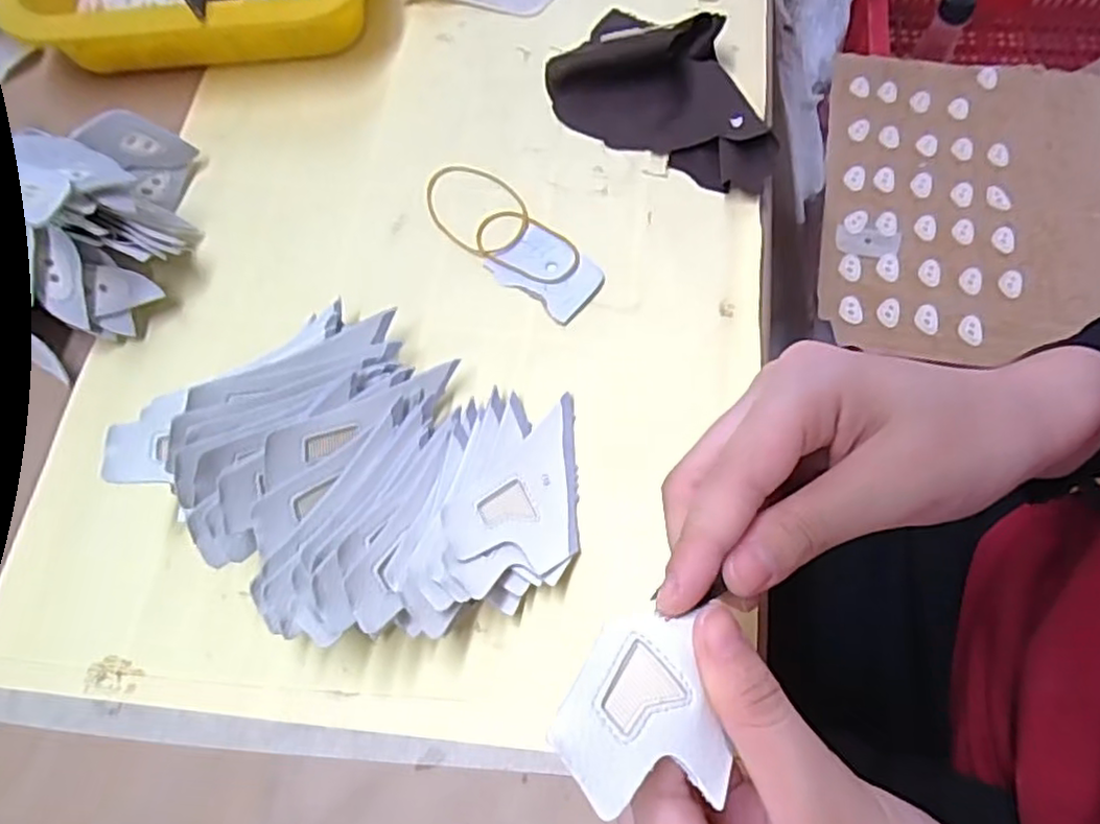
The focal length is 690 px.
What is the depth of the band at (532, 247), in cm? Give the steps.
Edge pixels: (493, 249), (562, 283)
Actual size ≈ 3.8 cm
Apparent size = sqrt((562 - 493)^2 + (283 - 249)^2) = 77 px
Depth = focal length * actual size / apparent size = 690 * 3.8 / 77 = 34.1 cm
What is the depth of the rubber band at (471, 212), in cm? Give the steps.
Edge pixels: (430, 176), (516, 244)
Actual size ≈ 5.6 cm
Apparent size = sqrt((516 - 430)^2 + (244 - 176)^2) = 110 px
Depth = focal length * actual size / apparent size = 690 * 5.6 / 110 = 35.1 cm
